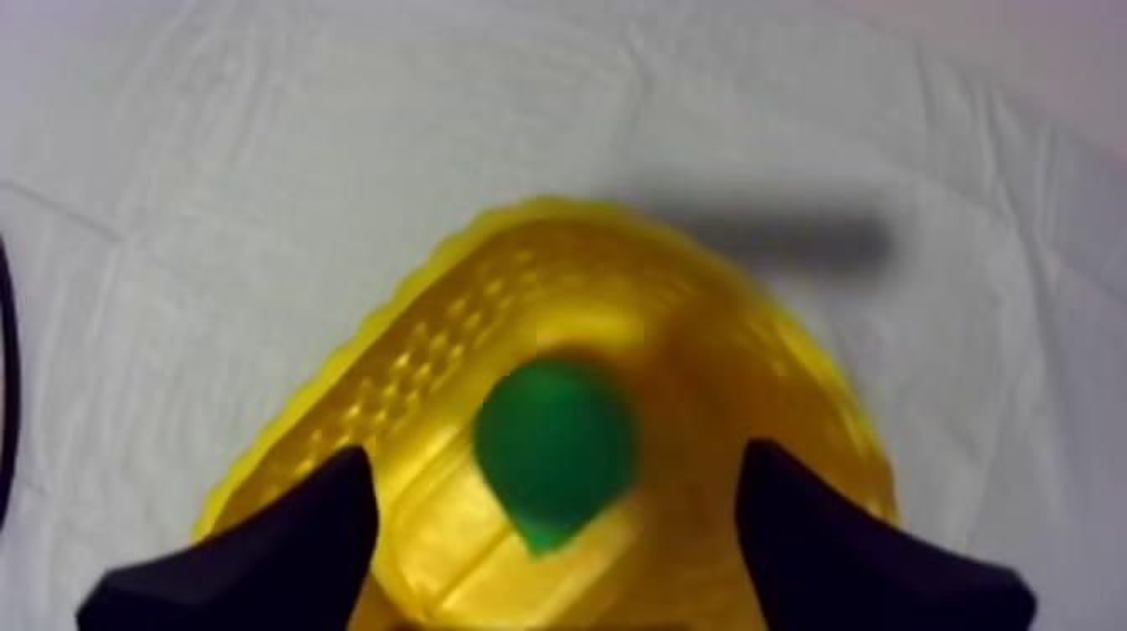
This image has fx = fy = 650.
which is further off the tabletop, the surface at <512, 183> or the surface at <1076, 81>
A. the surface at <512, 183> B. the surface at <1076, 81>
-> B
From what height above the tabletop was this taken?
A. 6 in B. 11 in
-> B
